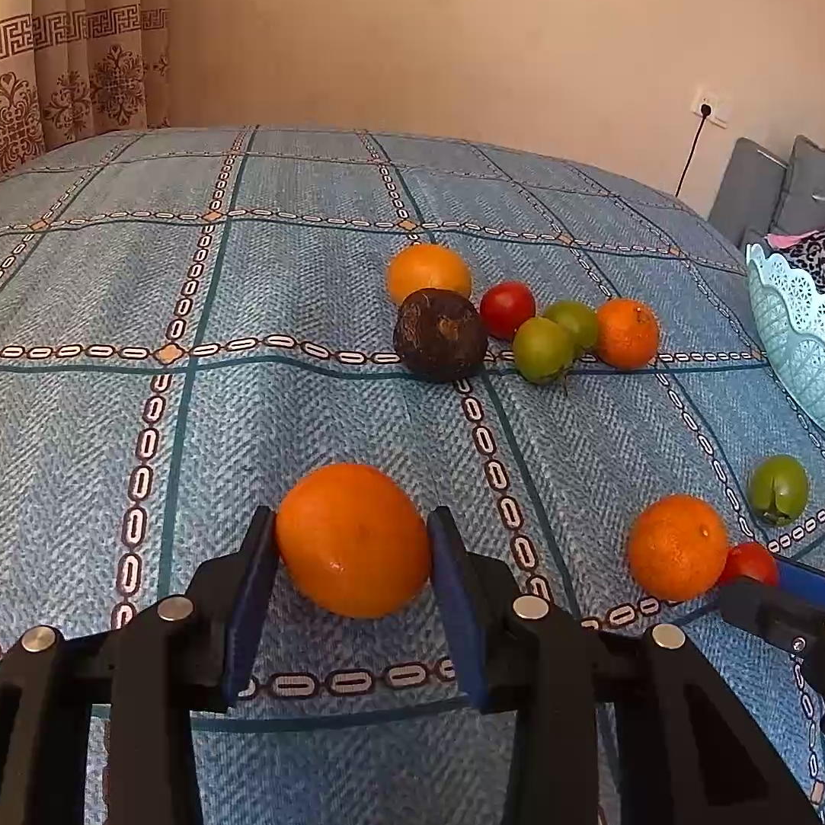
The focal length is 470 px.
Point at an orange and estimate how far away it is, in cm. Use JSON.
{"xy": [352, 535], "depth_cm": 10.5}
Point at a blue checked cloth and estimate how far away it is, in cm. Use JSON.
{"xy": [153, 324], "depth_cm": 19.9}
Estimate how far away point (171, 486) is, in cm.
14.5
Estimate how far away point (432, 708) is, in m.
0.109
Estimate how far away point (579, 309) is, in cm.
20.7
